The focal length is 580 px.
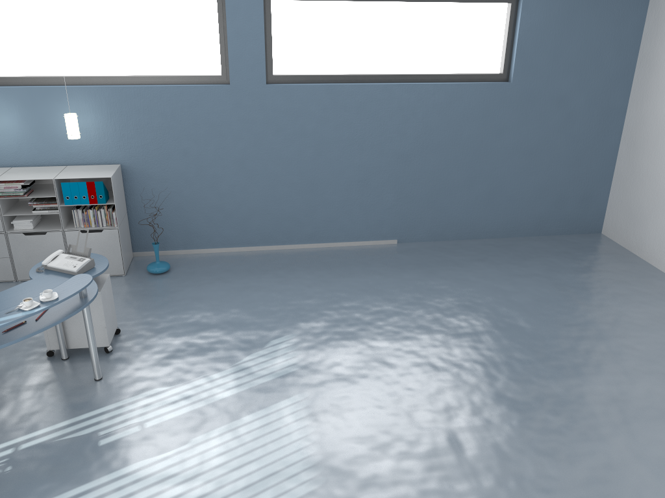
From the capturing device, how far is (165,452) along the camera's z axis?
393cm

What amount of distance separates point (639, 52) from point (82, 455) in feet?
23.7

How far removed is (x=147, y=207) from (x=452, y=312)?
146 inches

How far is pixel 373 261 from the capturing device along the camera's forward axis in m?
6.90

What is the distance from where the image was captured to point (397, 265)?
6806 millimetres

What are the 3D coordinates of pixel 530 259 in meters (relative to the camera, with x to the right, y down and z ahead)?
(2.40, 0.13, 7.00)

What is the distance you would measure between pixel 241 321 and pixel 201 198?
76.4 inches

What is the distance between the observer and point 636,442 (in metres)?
4.07

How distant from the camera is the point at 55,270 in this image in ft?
15.7

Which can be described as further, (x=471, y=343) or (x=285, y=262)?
(x=285, y=262)

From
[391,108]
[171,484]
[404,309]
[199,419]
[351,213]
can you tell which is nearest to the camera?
[171,484]

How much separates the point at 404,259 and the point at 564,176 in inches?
95.2

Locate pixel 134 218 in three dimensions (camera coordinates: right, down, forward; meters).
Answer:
(-2.34, -0.36, 6.80)

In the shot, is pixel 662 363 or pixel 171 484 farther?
pixel 662 363

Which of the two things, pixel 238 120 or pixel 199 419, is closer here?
pixel 199 419

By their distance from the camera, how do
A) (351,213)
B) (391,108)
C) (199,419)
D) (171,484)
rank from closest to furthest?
1. (171,484)
2. (199,419)
3. (391,108)
4. (351,213)

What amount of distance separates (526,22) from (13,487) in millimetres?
6601

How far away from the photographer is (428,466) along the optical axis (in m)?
3.84

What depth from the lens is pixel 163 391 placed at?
4.55 m

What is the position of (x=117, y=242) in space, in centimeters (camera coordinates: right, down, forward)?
(-236, -7, 631)

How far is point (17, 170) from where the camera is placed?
6.23 metres

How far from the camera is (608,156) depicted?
7.42m

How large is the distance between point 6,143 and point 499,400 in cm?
566
